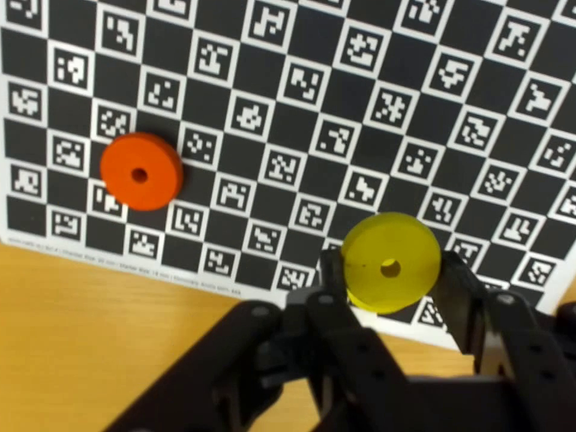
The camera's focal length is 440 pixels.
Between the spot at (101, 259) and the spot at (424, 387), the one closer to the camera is the spot at (424, 387).
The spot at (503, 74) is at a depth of 18.3 cm.
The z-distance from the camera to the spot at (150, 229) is 22.9 cm.
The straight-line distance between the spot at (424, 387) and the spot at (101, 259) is 19.5 cm.
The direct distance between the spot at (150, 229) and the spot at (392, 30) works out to 14.9 cm.
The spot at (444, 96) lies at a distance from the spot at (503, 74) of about 2.5 cm.
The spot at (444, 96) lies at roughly 18.9 cm from the camera.
